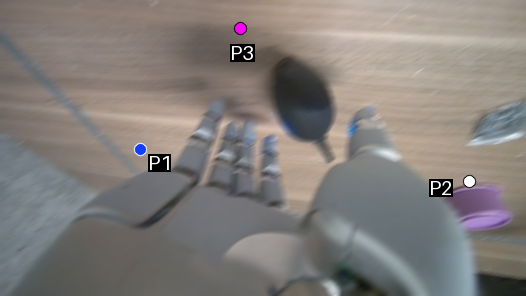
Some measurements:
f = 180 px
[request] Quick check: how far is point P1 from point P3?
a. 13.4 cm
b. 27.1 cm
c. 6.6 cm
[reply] b
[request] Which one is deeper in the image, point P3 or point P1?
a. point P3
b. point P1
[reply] b
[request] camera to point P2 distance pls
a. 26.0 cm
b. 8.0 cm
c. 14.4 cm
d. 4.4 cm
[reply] a
